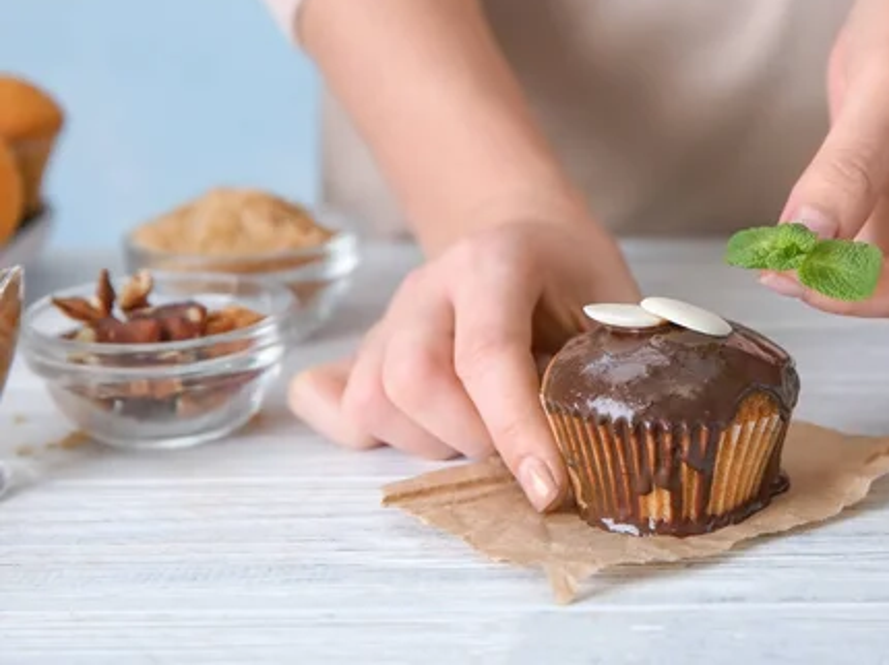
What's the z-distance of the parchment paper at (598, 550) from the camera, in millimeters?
668 mm
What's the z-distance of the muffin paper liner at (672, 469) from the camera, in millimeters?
678 mm
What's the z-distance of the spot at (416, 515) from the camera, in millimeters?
689 mm
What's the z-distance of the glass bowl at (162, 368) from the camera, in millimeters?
755 mm
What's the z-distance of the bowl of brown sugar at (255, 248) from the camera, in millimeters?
913 mm
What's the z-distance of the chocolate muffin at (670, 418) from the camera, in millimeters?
673 mm
